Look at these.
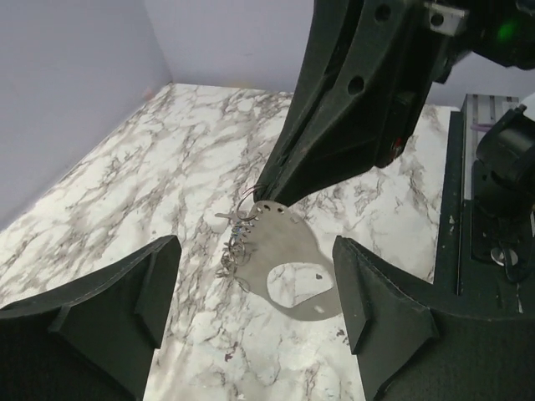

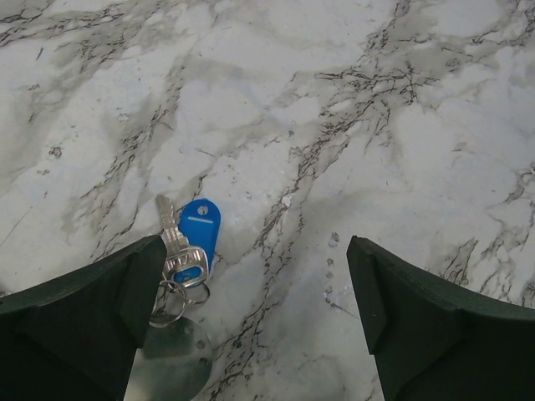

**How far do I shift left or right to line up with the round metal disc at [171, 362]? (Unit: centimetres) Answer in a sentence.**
Measured left/right from the fingertips, the round metal disc at [171, 362] sits 4 cm to the left.

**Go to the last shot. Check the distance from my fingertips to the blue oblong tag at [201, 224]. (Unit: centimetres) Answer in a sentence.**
The separation between the fingertips and the blue oblong tag at [201, 224] measures 5 cm.

